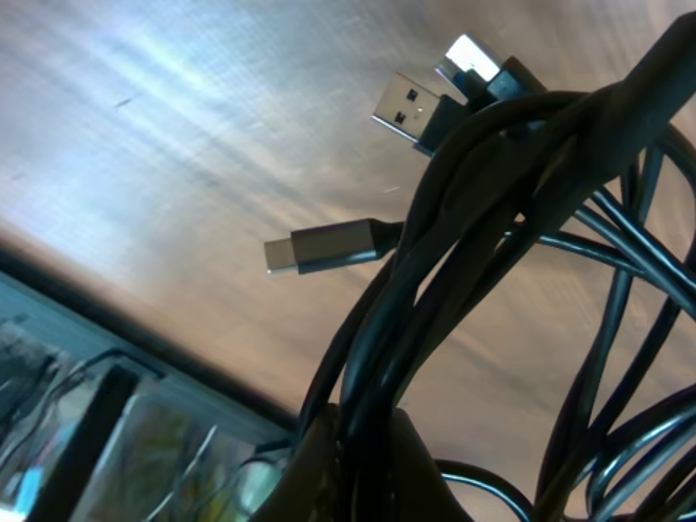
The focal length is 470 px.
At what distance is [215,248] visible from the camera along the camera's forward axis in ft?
0.921

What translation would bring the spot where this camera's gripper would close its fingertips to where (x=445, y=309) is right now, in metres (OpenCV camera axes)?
(0.013, -0.026, -0.015)

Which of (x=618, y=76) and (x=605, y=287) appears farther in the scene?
(x=605, y=287)

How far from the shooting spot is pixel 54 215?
283 mm

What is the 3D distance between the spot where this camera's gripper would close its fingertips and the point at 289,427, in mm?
353

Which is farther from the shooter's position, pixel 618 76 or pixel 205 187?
pixel 205 187

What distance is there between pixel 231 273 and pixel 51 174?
10.9 centimetres

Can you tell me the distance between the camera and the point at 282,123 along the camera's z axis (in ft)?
0.687

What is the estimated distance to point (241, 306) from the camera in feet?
1.051

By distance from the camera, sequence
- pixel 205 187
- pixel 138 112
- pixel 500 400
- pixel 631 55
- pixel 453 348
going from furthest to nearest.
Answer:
pixel 500 400 → pixel 453 348 → pixel 205 187 → pixel 138 112 → pixel 631 55

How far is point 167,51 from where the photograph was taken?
0.194m

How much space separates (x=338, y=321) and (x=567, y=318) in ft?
0.469

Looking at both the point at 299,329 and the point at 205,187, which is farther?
the point at 299,329

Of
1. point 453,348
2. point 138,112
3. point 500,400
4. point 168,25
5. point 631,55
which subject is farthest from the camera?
point 500,400

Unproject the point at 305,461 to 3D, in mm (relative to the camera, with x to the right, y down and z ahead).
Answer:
(-6, 29, 68)

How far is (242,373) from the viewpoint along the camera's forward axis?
39.1 centimetres

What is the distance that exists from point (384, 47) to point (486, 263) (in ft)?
0.406

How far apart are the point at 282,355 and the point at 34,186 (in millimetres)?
192

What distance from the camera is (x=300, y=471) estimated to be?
6.5 cm

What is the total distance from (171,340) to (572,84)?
320 mm

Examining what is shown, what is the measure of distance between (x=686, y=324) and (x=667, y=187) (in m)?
0.107

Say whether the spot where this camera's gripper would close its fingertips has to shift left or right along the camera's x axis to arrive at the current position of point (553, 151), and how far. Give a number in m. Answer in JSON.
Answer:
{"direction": "right", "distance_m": 0.033}

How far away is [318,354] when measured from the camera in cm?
35.1

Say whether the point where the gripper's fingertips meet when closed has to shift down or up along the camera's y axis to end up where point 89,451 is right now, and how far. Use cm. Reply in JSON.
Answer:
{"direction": "down", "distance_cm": 9.5}

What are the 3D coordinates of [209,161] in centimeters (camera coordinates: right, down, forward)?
(-6.7, -4.8, 23.3)

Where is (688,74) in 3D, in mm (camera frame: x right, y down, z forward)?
(52, -29, 69)

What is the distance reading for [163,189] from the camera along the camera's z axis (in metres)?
0.252
